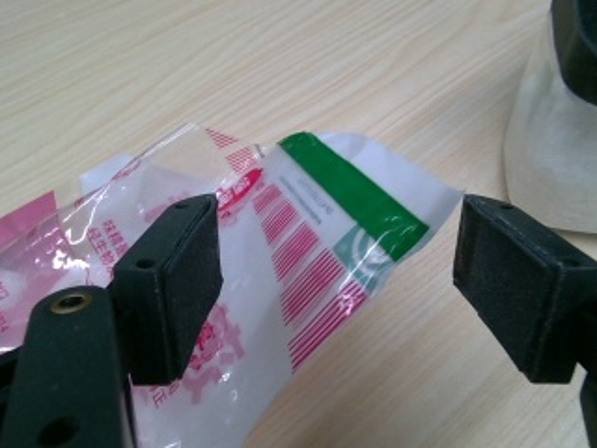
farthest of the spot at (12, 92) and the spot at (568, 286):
The spot at (12, 92)
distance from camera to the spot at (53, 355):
5.8 cm
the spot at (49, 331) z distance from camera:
6.3 cm
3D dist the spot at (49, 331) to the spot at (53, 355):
0.7 cm
